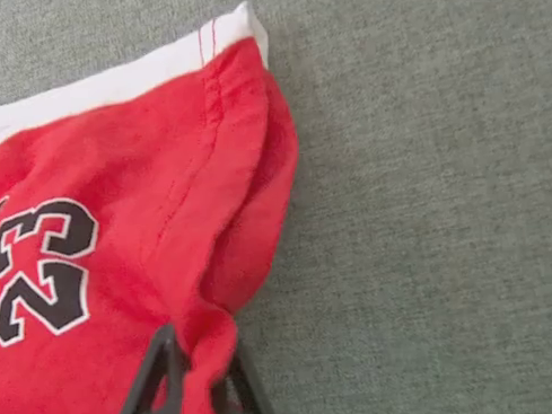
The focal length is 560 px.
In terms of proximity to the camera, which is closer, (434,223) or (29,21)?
(434,223)

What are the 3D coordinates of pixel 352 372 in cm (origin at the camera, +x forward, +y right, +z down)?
(14.9, 2.0, 4.4)

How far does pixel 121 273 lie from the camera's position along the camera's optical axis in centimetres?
12.0

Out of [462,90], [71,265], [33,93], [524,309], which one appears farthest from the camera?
[33,93]

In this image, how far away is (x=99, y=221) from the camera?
13.0 cm

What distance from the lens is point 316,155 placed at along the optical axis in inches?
6.68

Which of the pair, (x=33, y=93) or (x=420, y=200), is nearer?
(x=420, y=200)

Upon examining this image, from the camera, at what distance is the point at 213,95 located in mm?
152

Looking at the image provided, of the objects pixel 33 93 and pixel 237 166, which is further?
pixel 33 93

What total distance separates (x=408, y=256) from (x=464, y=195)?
2.2cm

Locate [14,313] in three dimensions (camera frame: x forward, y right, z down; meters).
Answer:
(0.122, -0.061, 0.024)

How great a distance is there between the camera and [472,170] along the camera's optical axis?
0.158m

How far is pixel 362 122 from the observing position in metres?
0.169

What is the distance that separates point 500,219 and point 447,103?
0.036 m

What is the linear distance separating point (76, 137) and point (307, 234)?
0.229ft

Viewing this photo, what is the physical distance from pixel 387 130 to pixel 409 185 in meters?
0.018

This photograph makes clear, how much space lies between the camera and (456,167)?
0.521 feet

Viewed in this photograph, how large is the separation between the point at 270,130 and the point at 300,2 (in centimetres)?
6.4

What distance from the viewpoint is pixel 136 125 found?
5.89 inches

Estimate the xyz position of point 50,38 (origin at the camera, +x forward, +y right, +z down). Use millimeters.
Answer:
(216, -89, -66)

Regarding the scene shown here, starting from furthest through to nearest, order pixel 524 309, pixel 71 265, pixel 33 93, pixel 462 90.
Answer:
1. pixel 33 93
2. pixel 462 90
3. pixel 524 309
4. pixel 71 265

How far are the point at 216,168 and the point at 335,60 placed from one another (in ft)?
0.217

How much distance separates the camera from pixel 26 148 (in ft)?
0.519
